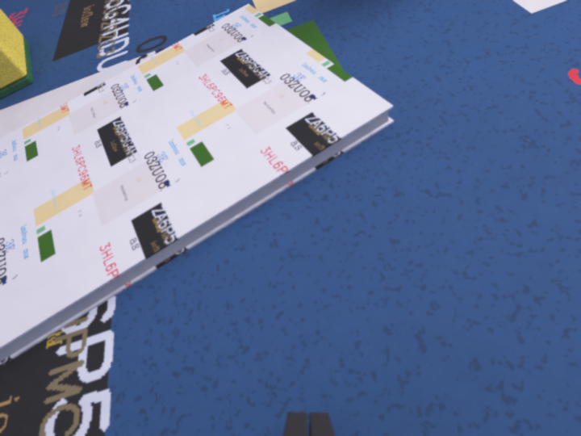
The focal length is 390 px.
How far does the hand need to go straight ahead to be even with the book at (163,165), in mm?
90
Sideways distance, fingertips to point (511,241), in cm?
7.6 right
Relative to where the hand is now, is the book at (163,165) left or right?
left
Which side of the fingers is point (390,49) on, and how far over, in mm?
52 right
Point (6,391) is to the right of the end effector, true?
no
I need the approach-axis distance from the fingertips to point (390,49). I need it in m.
0.125
